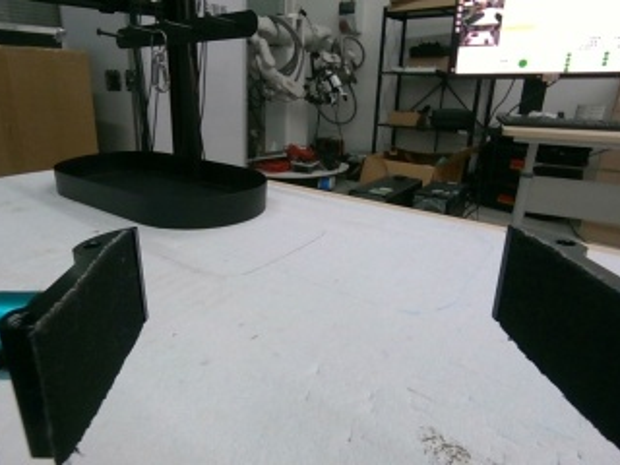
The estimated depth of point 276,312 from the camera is 25.7 cm.
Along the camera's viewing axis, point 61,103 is 177.0 cm out.
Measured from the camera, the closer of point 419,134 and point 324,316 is point 324,316.
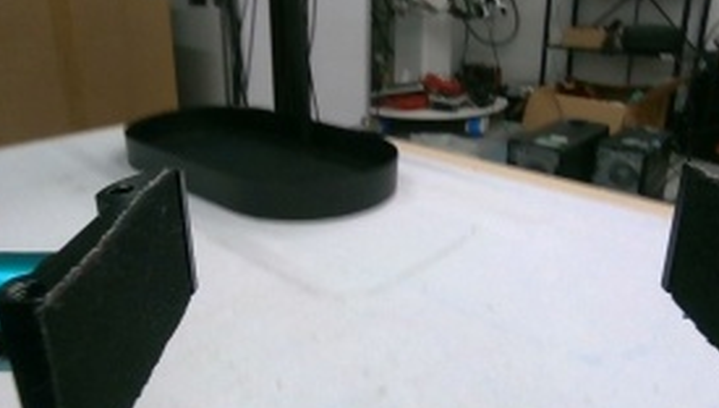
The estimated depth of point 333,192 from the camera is 40.8 cm.
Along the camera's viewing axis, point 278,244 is 37.9 cm out.
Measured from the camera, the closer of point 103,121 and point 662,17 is point 103,121.
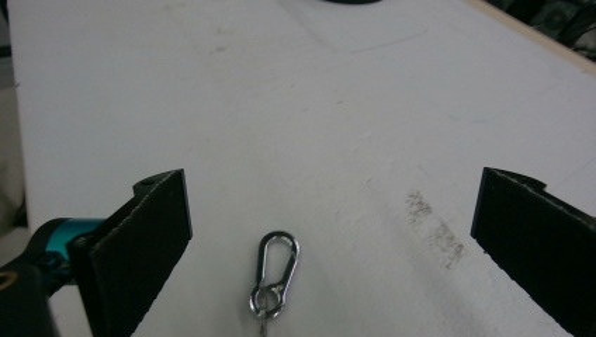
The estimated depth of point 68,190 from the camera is 18.8 cm.
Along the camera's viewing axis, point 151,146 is 21.4 cm out.
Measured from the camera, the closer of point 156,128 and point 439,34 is point 156,128.
